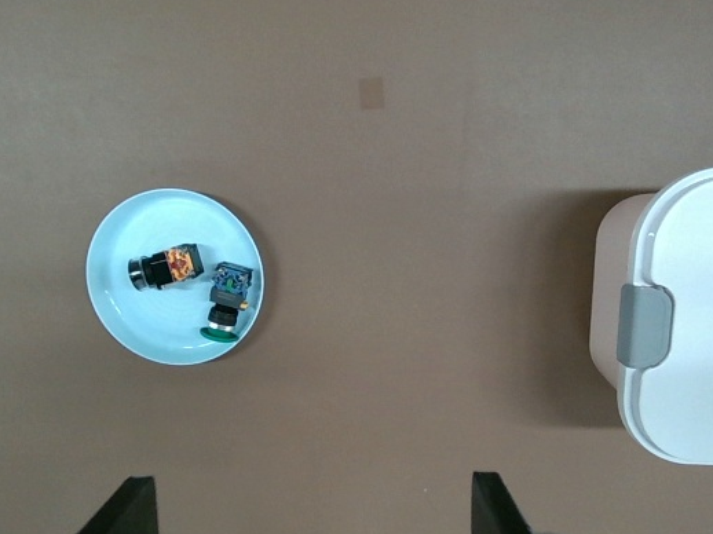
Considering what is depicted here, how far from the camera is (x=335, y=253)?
555 millimetres

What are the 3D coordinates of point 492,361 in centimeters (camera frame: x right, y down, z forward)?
(14.5, 10.1, 56.9)

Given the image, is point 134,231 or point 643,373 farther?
point 134,231

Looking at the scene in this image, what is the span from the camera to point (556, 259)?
551 millimetres

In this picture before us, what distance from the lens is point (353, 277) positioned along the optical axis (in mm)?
558

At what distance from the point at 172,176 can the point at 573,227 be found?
41.2cm

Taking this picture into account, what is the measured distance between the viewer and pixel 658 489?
1.926 ft

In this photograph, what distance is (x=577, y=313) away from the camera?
55.9 cm

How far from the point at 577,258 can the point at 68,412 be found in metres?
0.580

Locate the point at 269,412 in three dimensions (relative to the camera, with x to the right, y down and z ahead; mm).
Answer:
(-97, 161, 584)

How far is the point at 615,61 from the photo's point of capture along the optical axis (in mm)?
519

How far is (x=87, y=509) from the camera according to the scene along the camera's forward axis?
23.90 inches

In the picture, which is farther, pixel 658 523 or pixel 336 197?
pixel 658 523

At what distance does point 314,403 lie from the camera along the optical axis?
0.581 metres

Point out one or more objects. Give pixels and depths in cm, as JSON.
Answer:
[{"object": "orange switch", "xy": [169, 267], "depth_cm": 52.9}]

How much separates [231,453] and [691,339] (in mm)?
465

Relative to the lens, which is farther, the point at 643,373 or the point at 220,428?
the point at 220,428

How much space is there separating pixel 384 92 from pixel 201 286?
0.894 ft
